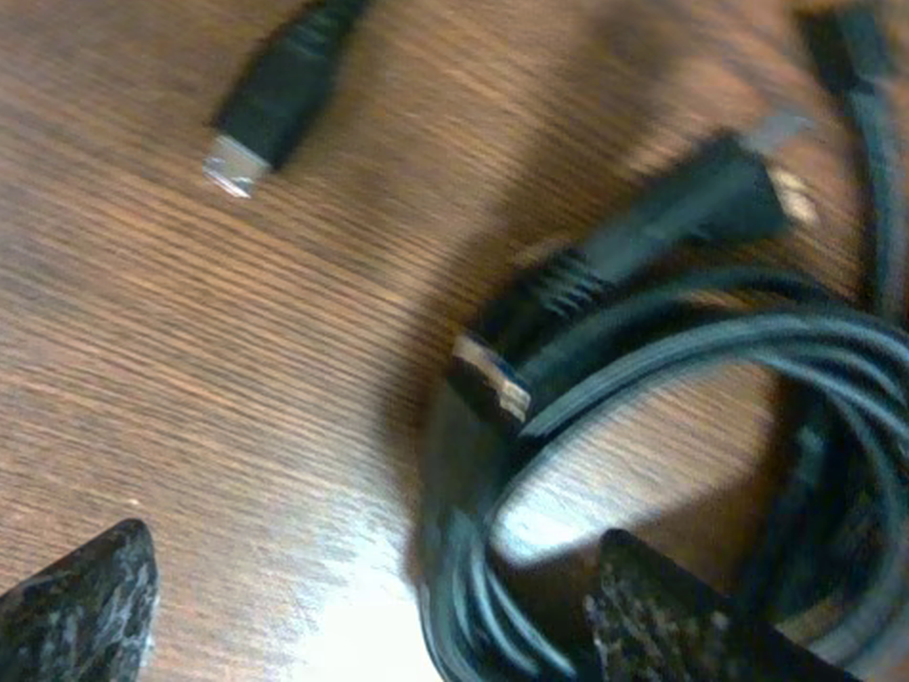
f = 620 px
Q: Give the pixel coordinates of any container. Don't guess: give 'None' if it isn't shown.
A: None
